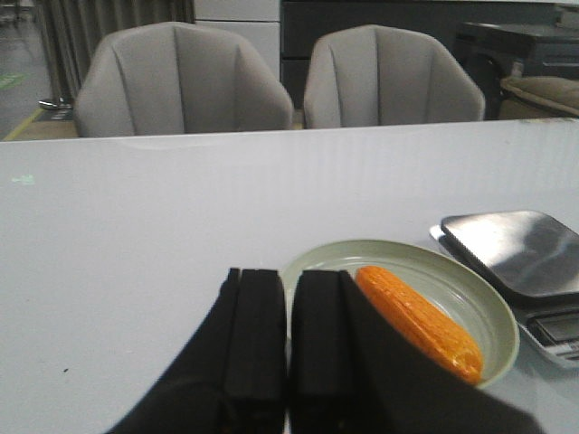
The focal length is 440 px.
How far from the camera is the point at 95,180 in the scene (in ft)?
2.178

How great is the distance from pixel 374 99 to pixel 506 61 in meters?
1.116

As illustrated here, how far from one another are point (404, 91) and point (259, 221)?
2.669 feet

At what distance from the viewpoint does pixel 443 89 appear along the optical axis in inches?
46.79

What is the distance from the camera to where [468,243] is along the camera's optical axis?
0.446m

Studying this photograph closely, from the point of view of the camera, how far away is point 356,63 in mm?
1197

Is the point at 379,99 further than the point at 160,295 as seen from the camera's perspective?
Yes

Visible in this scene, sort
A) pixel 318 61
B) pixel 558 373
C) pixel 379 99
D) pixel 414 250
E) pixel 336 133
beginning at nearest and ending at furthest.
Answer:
pixel 558 373
pixel 414 250
pixel 336 133
pixel 318 61
pixel 379 99

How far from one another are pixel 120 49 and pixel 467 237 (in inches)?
35.38

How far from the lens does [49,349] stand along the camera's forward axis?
0.361m

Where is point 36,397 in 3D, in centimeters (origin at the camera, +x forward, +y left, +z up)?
(31.9, 18.1, -14.3)

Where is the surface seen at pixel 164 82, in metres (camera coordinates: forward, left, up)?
(1.084, 0.307, 0.278)

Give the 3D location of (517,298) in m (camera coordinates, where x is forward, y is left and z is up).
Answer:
(0.379, -0.192, -0.086)

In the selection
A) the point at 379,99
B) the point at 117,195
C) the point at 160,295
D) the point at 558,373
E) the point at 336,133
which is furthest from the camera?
the point at 379,99

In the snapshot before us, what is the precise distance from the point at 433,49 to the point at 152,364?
112.6cm

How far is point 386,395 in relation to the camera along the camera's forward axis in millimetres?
64

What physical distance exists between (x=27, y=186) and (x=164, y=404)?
26.49 inches

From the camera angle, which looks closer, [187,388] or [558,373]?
[187,388]

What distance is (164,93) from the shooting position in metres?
1.087

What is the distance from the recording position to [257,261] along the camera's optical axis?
18.84 inches

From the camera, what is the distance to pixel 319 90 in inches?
44.25

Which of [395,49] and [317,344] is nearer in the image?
[317,344]

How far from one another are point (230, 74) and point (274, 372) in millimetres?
1086
